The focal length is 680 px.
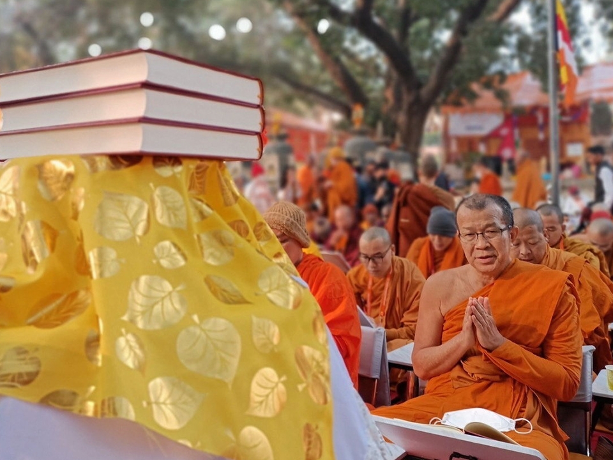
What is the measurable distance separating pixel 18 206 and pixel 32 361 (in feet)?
0.94

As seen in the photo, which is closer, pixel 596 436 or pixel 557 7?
pixel 596 436

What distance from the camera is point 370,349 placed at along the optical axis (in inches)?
116

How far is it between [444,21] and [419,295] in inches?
471

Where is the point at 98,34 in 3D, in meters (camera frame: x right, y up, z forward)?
(-6.46, 6.06, 21.05)

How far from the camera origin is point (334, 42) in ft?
49.8

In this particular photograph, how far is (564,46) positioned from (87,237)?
628 centimetres

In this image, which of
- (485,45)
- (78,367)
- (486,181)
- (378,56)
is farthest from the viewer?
(378,56)

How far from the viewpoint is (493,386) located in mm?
2318

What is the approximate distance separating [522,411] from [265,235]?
1.28 meters

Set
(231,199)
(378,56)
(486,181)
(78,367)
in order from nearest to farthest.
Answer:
(78,367) < (231,199) < (486,181) < (378,56)

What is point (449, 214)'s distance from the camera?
4.97 m

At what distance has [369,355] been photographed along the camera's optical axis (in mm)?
2956

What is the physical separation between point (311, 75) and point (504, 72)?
727 cm

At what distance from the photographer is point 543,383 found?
221cm

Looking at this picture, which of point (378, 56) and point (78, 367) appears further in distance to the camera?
point (378, 56)

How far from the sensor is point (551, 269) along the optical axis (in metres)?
2.38

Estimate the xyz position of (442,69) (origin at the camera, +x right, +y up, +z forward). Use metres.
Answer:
(2.80, 3.31, 14.10)

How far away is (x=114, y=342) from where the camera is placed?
112cm

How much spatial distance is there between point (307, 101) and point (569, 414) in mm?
17932

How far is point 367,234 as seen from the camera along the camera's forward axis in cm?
429

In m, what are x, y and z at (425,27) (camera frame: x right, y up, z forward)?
(2.73, 4.65, 15.67)

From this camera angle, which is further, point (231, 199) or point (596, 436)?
point (596, 436)
